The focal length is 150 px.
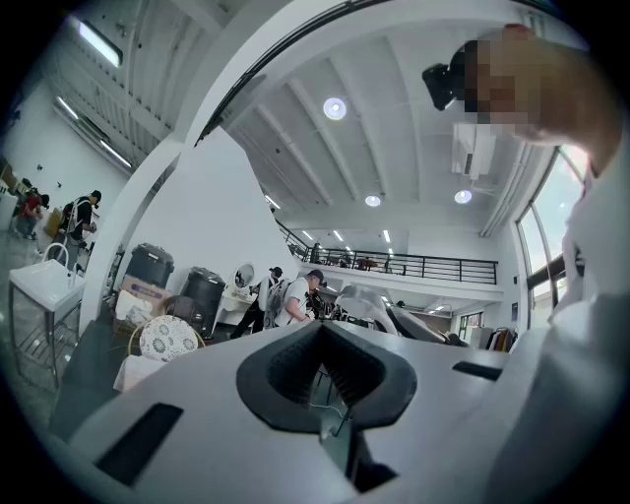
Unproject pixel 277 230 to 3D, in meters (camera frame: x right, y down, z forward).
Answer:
(-1.011, -0.484, 3.661)

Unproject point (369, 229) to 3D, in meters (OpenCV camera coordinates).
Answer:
(2.202, -0.846, 6.011)

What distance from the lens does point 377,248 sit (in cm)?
623.0

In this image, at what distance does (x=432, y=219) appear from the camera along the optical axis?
15.732ft

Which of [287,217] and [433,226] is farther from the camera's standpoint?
[287,217]

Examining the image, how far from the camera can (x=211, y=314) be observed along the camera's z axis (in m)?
1.810

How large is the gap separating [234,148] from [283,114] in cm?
213.0

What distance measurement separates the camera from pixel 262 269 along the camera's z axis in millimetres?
3346

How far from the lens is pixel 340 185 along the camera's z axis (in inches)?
220.72

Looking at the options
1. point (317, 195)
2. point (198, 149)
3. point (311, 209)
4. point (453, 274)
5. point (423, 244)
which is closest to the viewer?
point (198, 149)

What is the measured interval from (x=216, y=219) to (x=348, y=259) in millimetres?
5057

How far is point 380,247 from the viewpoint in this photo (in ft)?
20.146

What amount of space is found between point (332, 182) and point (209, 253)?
16.217 feet

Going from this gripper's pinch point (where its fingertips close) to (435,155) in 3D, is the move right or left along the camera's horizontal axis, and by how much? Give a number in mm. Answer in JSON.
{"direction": "right", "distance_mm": 3407}

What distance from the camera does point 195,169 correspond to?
1.914 meters

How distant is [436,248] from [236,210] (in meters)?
6.273

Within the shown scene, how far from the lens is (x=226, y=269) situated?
2.598 m

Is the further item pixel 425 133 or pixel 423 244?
pixel 423 244

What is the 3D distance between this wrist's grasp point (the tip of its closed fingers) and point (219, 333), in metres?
3.068

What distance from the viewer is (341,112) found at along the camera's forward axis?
8.063ft

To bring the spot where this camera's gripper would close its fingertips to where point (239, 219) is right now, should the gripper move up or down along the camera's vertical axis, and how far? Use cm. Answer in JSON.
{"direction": "up", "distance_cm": 67.4}

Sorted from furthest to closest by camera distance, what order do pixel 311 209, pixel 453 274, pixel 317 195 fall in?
pixel 311 209, pixel 317 195, pixel 453 274

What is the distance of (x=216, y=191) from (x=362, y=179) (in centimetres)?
477.1

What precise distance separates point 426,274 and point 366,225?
115.69 inches

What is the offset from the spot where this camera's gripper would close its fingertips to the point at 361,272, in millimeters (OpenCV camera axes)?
(1597, 749, 5082)

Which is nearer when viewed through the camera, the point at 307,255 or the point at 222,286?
the point at 222,286

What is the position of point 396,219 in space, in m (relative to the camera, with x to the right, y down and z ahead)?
(3.163, -1.241, 5.479)
